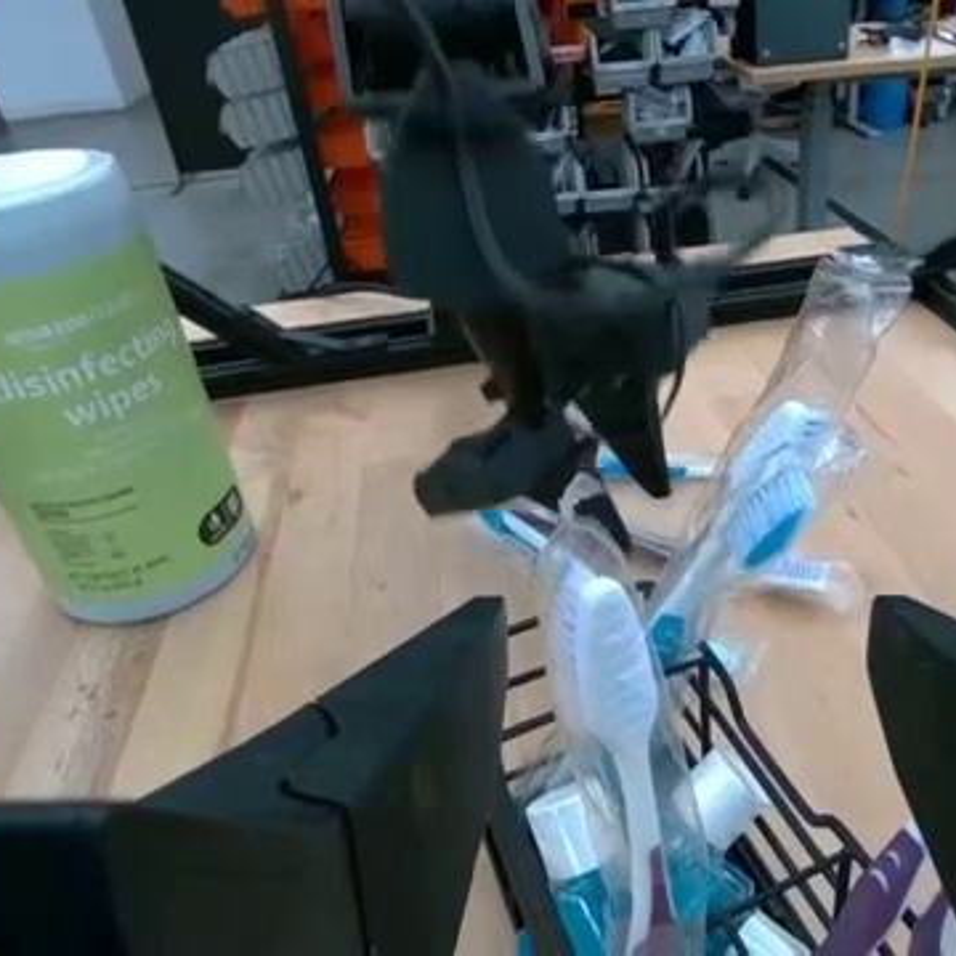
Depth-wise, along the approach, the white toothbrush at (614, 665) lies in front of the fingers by 0.04 meters.
